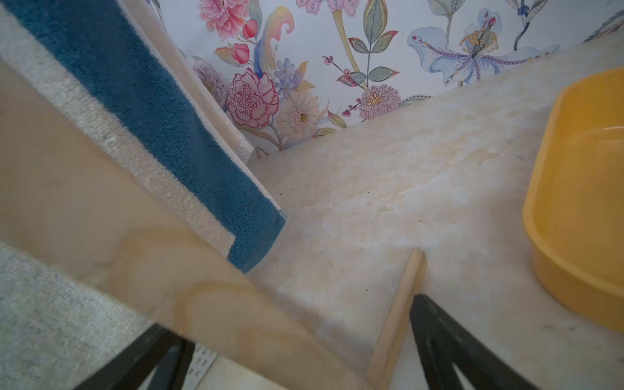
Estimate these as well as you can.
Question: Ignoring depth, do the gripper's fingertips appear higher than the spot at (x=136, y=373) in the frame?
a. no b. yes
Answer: b. yes

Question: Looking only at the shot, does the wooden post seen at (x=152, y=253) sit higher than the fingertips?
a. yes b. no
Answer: a. yes

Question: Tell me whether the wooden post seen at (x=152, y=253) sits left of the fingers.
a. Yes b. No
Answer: a. Yes

